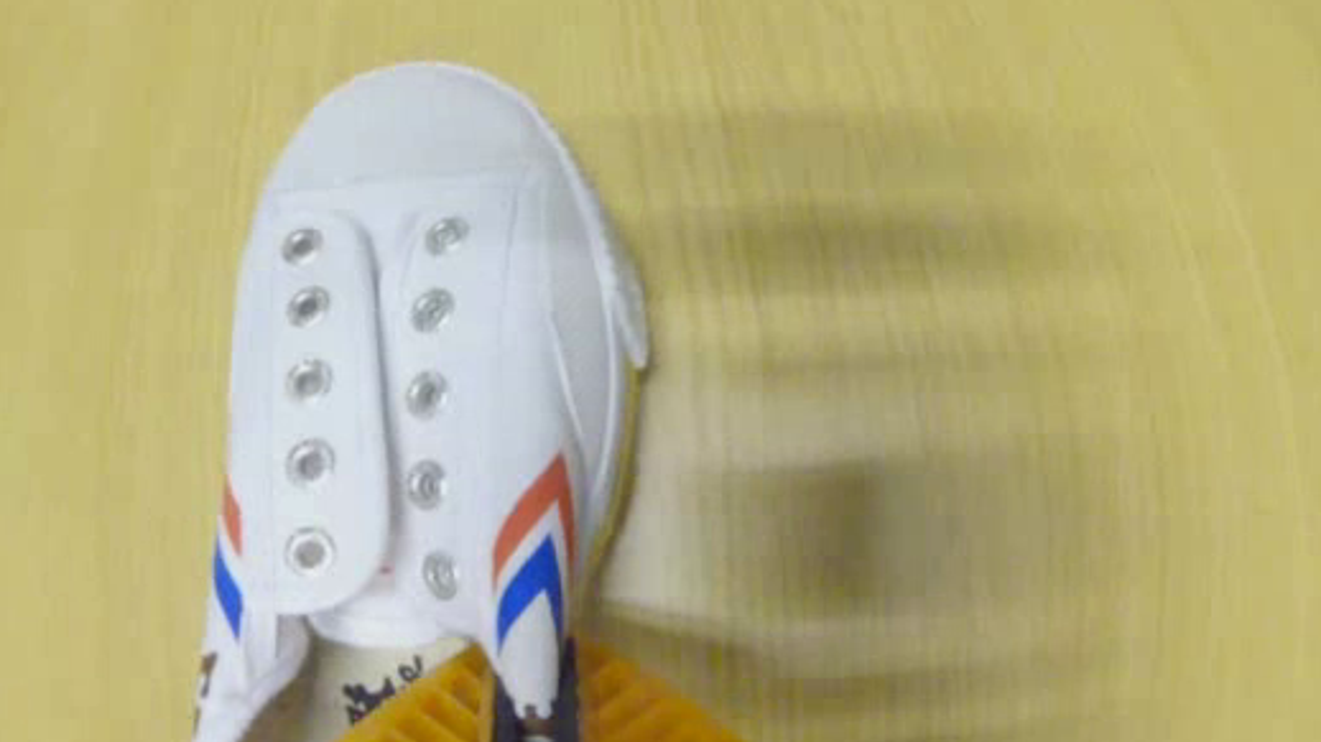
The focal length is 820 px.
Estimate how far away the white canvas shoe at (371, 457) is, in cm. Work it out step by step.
Actual size ≈ 7.3 cm
Opposite edges: (231, 438), (617, 491)
Apparent size = √((617 - 231)² + (491 - 438)²) = 390 px
Depth = focal length × actual size / apparent size = 820 × 7.3 / 390 = 15.3 cm
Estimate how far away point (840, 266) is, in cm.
19.0
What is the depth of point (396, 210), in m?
0.162
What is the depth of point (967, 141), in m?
0.197
